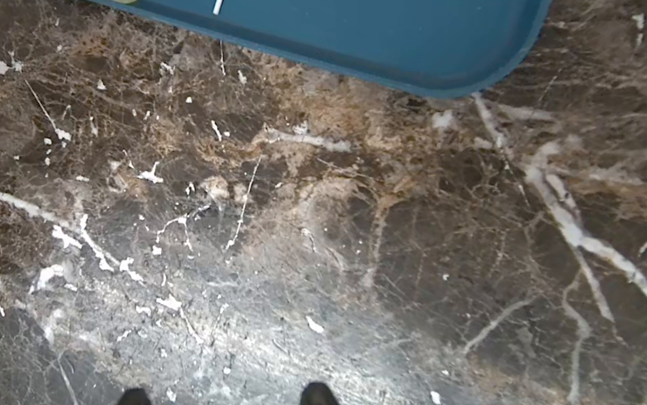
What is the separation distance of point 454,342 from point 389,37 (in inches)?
4.97

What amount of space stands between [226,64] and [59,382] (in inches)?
7.31

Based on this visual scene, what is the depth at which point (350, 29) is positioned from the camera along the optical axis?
20.7 centimetres

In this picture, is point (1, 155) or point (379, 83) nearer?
point (379, 83)

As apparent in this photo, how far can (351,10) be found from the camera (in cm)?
20.6

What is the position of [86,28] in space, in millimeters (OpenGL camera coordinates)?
(-127, 87, -219)

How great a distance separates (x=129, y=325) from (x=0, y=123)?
5.15 inches

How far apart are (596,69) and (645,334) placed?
9.9 centimetres

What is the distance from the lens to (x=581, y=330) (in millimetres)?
218

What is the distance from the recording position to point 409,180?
0.711 feet

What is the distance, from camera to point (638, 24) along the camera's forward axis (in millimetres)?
206

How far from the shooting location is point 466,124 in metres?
0.213

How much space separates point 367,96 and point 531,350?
4.69 inches

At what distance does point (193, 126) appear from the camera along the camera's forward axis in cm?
22.1

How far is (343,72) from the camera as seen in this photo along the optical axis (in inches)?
7.87

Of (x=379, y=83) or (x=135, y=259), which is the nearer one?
(x=379, y=83)

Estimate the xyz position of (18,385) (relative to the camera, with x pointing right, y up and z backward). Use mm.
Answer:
(-173, -98, -240)

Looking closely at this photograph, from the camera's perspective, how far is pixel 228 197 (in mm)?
223

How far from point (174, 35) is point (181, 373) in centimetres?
16.1

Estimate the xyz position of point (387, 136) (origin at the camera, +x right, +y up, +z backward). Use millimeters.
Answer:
(26, 29, -215)
